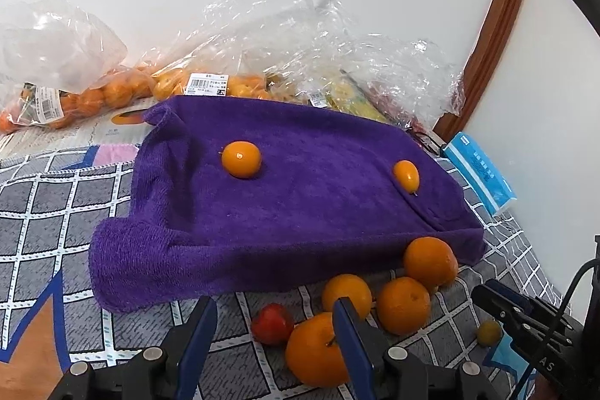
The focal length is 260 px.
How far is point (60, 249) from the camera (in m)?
0.139
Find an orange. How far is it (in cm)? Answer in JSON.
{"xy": [316, 351], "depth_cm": 11.8}
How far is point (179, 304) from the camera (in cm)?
14.8
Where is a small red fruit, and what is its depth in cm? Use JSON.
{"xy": [273, 323], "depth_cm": 13.5}
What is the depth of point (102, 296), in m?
0.117
